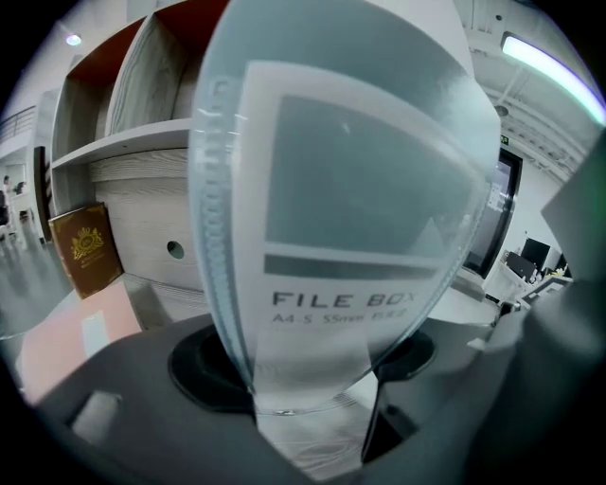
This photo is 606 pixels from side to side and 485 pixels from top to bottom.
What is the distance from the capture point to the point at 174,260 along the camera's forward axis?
27.3 centimetres

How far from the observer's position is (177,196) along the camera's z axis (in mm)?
219

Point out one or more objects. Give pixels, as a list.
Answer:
- blue box (340, 180)
- ceiling strip light (554, 67)

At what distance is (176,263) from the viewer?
0.278 m
